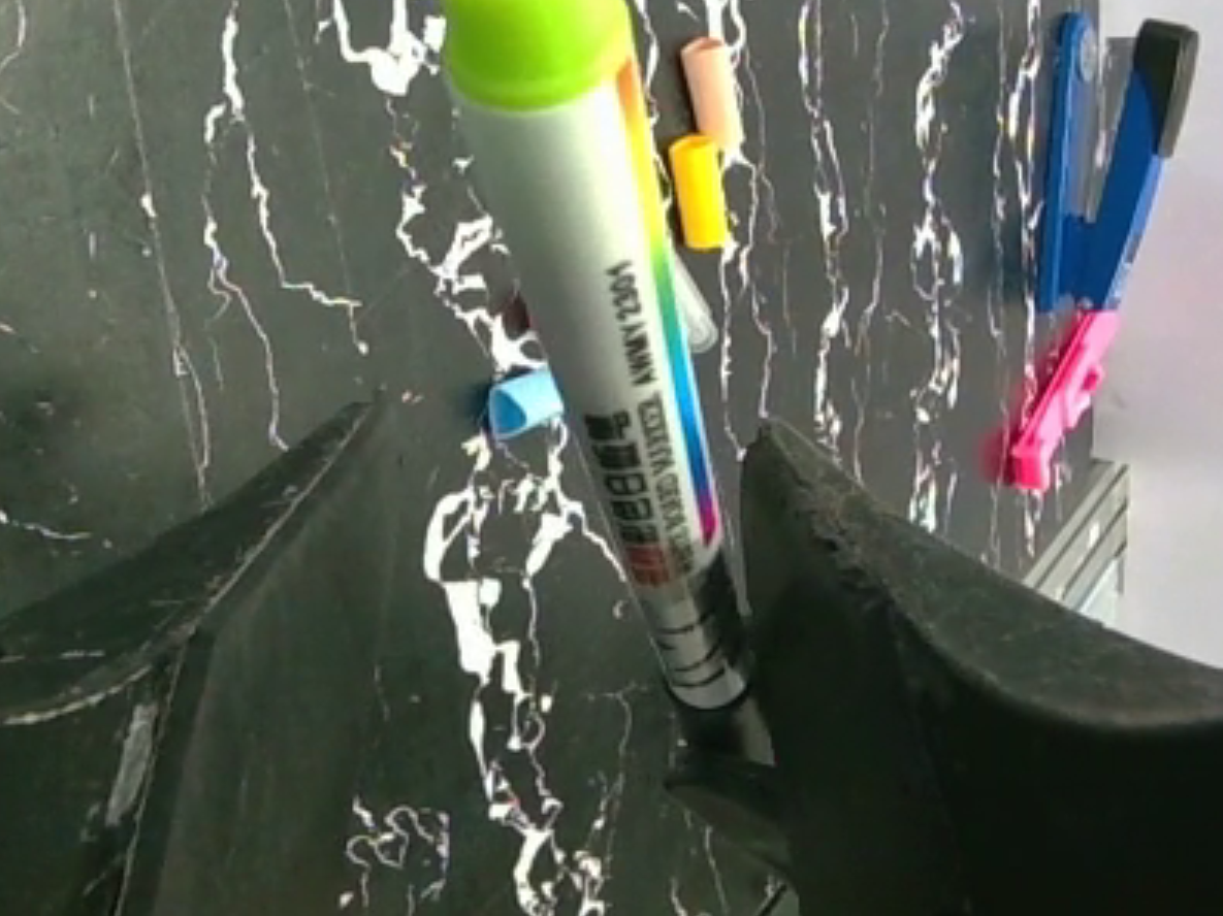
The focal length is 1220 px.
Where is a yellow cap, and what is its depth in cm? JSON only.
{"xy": [695, 156], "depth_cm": 33.5}
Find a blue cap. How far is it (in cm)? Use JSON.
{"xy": [527, 403], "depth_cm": 28.6}
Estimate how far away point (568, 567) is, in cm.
31.9
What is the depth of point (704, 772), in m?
0.14
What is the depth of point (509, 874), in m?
0.31
